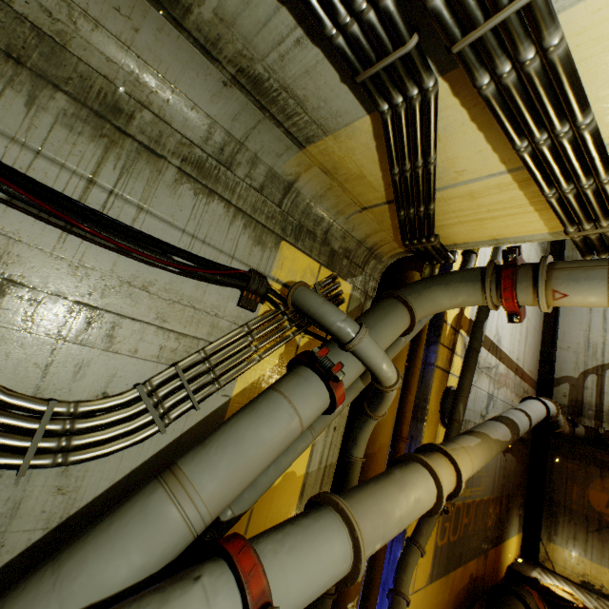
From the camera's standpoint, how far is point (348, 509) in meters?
2.42

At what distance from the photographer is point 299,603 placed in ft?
6.34

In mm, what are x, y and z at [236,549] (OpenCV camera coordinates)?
(-417, 1503, 1867)

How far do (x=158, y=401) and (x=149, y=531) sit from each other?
877mm

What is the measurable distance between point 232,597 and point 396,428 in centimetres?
424

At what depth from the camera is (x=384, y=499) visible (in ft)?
9.05

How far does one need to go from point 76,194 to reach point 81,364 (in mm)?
1185

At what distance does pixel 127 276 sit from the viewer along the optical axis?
2.32 metres

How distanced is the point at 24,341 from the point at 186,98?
2171 millimetres

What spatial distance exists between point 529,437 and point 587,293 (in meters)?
11.5

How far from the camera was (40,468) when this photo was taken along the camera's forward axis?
195 cm

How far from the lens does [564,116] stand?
1.87m

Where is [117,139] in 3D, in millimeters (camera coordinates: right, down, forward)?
(-1390, -1227, 2264)

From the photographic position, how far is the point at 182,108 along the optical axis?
99.6 inches

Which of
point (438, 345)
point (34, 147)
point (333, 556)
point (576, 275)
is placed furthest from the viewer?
point (438, 345)

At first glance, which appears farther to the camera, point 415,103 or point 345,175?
point 345,175

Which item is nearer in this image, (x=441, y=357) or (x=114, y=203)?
(x=114, y=203)

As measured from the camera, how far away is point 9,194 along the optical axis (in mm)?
1838

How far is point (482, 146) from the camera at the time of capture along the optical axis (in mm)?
2365

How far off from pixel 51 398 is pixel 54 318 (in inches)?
20.7

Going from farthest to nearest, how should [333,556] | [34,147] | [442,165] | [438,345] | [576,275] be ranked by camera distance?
[438,345] → [576,275] → [442,165] → [333,556] → [34,147]

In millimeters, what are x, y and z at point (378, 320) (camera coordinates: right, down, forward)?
(840, 179, 3469)

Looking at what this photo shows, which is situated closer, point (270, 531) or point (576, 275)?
point (270, 531)
